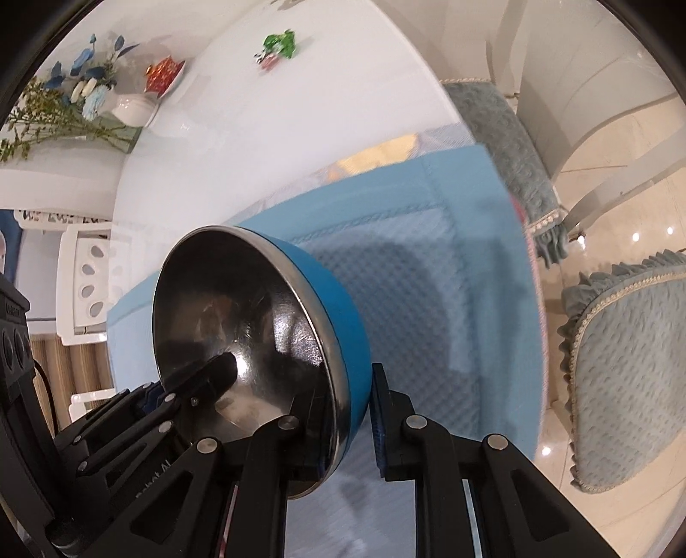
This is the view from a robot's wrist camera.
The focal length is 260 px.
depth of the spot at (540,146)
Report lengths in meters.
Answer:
Its depth is about 0.283 meters.
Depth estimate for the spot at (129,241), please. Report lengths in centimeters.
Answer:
Depth: 36.5 centimeters.
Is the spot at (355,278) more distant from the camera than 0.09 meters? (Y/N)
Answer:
Y
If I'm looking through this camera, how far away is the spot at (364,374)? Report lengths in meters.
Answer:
Roughly 0.098 meters.
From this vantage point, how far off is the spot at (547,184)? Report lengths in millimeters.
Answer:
About 298 millimeters from the camera.
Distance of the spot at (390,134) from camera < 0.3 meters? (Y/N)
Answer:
Y
